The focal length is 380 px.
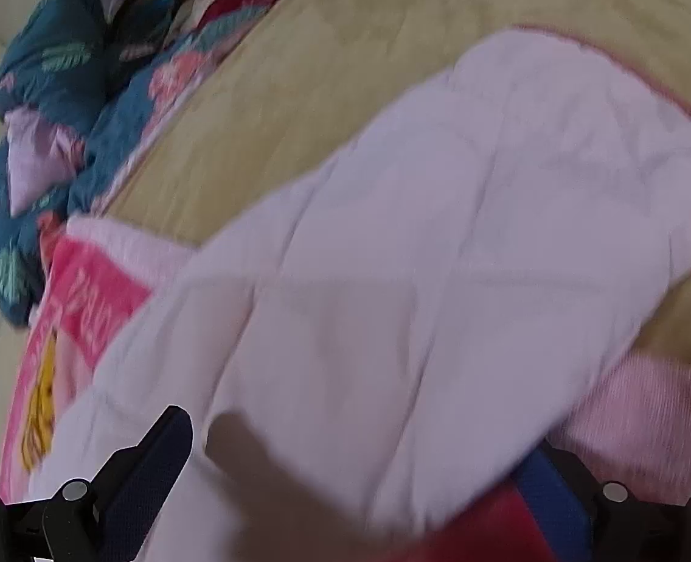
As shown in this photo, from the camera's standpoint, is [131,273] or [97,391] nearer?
[97,391]

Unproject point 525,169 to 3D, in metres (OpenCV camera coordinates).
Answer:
(0.060, -0.038, 0.111)

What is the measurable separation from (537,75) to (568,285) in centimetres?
9.7

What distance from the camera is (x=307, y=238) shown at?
139 millimetres

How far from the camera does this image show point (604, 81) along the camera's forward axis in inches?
4.20

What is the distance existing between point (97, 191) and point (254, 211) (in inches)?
18.80

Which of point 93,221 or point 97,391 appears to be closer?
point 97,391

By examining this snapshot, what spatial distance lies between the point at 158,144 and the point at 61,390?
1.103ft

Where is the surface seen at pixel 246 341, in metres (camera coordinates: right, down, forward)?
(-0.034, 0.021, 0.125)

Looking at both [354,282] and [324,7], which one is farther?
[324,7]

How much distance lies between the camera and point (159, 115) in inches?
18.51

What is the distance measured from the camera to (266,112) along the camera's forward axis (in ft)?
0.940

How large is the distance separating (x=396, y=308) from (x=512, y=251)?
3.8 cm

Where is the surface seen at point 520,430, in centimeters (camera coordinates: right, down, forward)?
(4.4, 3.7, 8.1)

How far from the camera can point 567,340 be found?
0.083 metres

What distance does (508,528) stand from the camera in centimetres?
7.6

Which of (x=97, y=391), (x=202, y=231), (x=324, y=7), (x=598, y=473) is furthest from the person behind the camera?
(x=324, y=7)

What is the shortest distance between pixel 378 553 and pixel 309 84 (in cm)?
30.3

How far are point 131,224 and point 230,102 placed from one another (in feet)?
0.560

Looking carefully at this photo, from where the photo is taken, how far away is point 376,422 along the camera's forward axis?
9.5cm

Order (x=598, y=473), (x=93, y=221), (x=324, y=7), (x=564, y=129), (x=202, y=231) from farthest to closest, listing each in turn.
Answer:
1. (x=93, y=221)
2. (x=324, y=7)
3. (x=202, y=231)
4. (x=564, y=129)
5. (x=598, y=473)

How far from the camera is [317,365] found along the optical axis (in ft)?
0.359

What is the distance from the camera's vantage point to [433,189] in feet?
0.402
